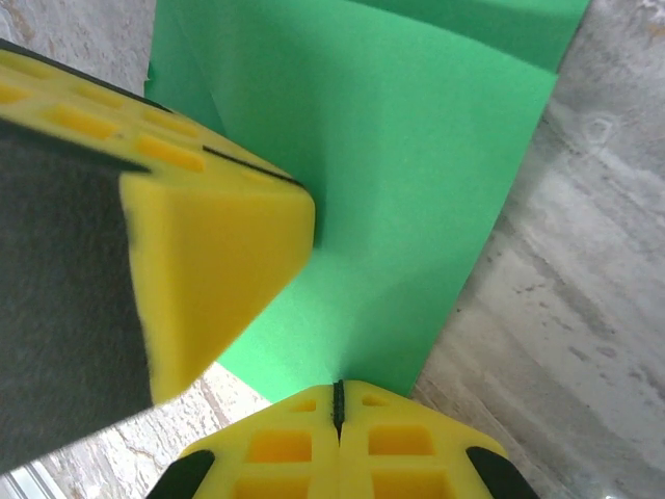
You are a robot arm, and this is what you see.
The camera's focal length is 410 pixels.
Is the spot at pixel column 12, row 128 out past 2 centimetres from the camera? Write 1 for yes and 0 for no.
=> 1
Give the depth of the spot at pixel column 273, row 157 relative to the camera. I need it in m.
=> 0.091 metres.
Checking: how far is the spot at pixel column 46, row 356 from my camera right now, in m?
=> 0.050 metres.
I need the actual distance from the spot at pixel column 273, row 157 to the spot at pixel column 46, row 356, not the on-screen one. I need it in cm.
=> 5.8 centimetres.
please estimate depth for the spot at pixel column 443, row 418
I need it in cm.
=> 7.2 centimetres.
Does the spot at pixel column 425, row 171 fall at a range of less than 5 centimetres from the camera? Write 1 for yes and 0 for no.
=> 0
